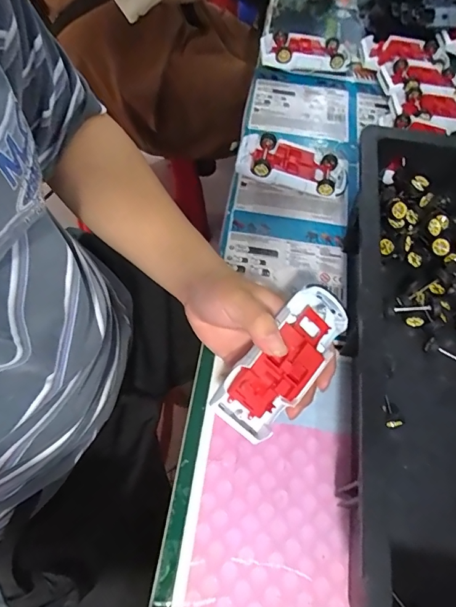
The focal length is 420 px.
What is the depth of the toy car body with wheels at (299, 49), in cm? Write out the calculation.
Edges: (259, 48), (350, 60)
Actual size ≈ 13.3 cm
Apparent size = √((350 - 259)² + (60 - 48)²) = 92 px
Depth = focal length · actual size / apparent size = 420 · 13.3 / 92 = 60.7 cm
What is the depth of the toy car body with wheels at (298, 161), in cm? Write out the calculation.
Edges: (238, 150), (347, 181)
Actual size ≈ 13.6 cm
Apparent size = √((347 - 238)² + (181 - 150)²) = 113 px
Depth = focal length · actual size / apparent size = 420 · 13.6 / 113 = 50.5 cm
